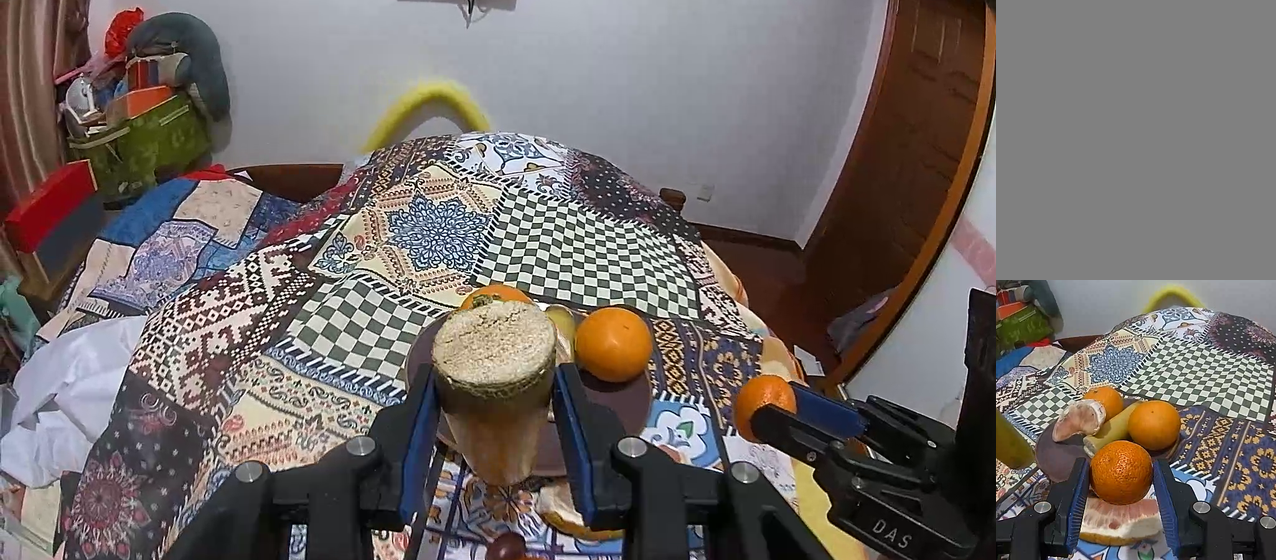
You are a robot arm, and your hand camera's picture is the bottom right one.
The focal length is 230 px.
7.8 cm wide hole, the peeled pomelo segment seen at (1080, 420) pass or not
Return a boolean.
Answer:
True
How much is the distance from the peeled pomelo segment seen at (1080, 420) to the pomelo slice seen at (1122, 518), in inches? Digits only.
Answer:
5.5
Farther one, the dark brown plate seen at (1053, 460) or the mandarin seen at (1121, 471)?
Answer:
dark brown plate
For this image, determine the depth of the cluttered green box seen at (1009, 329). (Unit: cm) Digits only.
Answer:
137.7
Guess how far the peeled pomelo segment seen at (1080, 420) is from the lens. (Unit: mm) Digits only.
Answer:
286
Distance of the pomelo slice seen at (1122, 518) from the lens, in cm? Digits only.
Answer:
19.3
